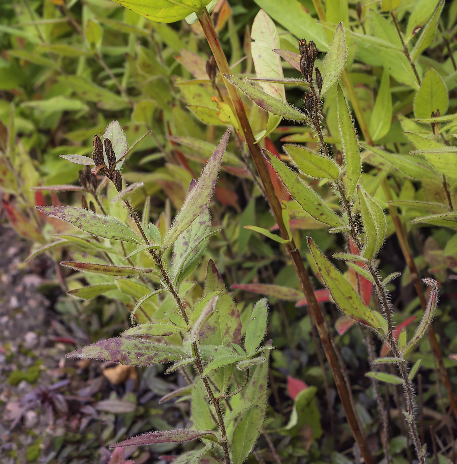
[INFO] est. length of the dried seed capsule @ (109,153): 1.3 centimetres
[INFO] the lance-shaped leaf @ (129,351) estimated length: 5.3 centimetres
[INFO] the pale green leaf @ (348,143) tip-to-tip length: 5.0 centimetres
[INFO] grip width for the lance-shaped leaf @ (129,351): 1.2 centimetres
